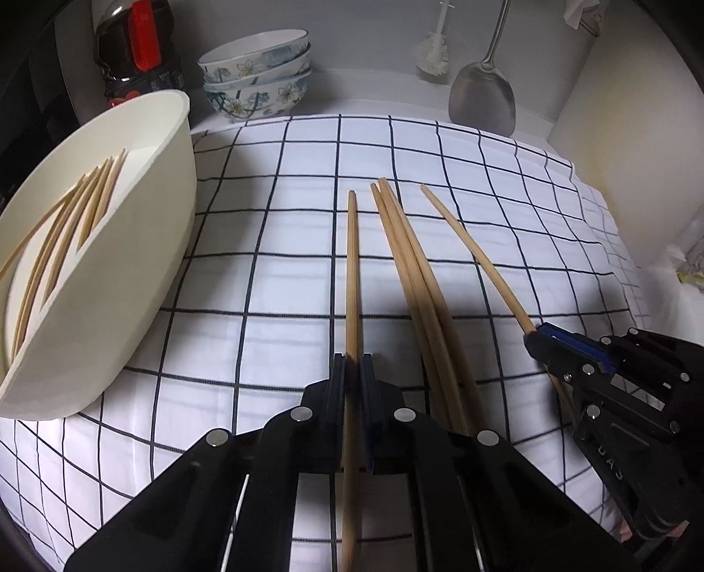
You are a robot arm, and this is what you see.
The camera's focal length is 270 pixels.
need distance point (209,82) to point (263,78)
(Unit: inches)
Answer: About 2.3 in
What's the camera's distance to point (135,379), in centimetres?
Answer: About 11.1 cm
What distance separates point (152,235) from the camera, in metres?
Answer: About 0.098 m
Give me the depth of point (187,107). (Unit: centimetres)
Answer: About 10.7 cm
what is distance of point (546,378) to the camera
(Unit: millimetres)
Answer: About 133 mm
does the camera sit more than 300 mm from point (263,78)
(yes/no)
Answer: No
